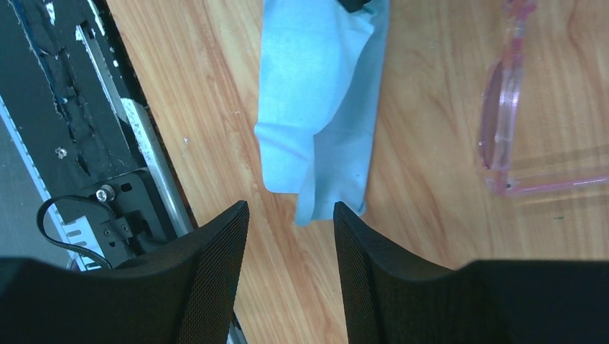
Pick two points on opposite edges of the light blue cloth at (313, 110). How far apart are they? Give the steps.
True span ~ 7.3 cm
Edge pixels: (259, 106), (375, 115)
Apparent span = sqrt((375 - 259)**2 + (115 - 106)**2) = 116 px
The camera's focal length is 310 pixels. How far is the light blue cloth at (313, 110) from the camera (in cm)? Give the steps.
Depth = focal length * true span / apparent span = 310 * 7.3 / 116 = 19.5 cm
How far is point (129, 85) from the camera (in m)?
0.223
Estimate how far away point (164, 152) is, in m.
0.239
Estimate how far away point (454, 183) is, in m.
0.181
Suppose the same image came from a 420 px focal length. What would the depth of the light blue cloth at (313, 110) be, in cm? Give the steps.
Depth = focal length * true span / apparent span = 420 * 7.3 / 116 = 26.4 cm
